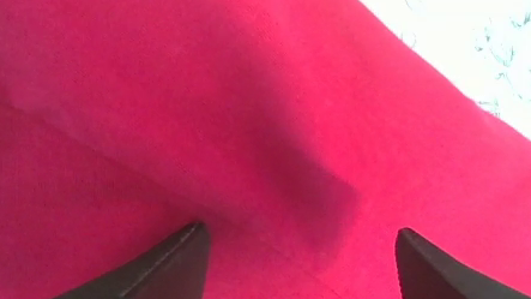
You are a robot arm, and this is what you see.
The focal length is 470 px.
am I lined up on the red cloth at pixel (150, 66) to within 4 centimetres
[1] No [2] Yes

1

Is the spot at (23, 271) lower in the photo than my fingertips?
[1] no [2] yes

2

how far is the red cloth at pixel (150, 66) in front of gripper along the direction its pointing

18 millimetres

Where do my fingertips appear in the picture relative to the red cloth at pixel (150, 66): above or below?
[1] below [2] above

1

